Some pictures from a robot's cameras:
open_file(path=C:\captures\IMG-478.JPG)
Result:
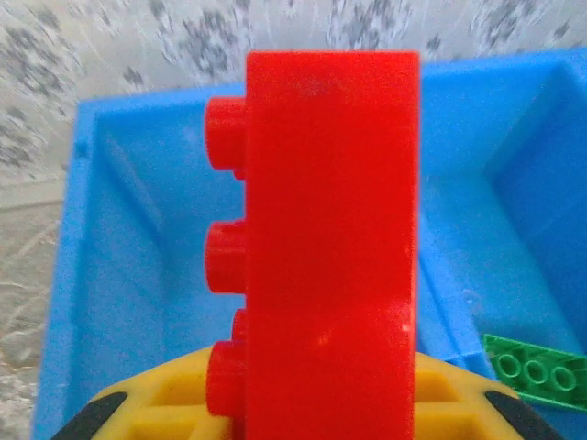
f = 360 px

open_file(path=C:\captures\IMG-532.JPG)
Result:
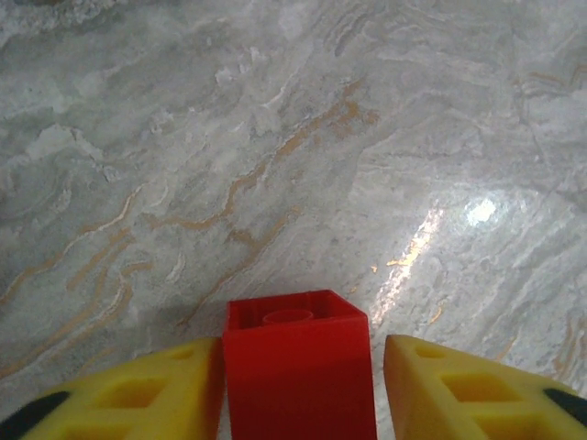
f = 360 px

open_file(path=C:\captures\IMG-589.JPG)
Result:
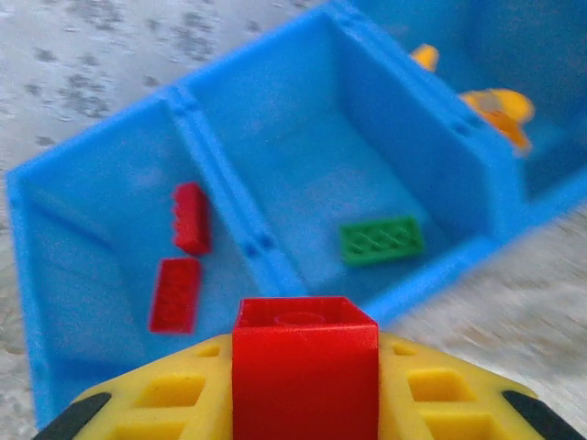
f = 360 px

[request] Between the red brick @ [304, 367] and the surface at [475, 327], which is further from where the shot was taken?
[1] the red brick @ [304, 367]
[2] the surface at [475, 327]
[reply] 2
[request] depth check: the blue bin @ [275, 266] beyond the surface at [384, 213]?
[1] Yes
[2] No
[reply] 2
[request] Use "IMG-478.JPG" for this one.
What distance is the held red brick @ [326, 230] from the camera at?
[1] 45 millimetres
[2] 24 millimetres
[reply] 1
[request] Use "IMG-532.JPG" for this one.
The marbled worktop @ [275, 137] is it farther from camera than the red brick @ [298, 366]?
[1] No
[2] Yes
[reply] 2
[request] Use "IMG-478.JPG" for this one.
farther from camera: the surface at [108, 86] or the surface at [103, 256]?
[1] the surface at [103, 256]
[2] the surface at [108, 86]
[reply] 2
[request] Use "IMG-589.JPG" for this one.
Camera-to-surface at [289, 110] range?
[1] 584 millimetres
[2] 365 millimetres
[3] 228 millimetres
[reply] 2
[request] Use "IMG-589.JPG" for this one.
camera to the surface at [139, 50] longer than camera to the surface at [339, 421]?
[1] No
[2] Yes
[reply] 2
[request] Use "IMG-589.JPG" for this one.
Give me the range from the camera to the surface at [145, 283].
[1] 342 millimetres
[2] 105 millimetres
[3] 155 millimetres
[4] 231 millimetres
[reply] 1
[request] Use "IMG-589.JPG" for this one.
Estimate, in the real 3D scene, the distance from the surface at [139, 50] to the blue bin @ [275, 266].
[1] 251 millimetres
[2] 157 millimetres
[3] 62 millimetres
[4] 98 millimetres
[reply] 1
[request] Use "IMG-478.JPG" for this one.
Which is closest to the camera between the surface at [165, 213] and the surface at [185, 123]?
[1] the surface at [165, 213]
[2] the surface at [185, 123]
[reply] 2
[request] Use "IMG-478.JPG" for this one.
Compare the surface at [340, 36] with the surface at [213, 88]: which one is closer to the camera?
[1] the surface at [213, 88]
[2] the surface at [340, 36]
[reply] 1
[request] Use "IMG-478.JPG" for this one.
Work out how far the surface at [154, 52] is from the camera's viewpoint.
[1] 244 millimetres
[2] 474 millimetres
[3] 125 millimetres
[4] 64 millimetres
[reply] 1
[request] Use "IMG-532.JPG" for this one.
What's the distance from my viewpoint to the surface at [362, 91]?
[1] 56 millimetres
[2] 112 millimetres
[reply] 2
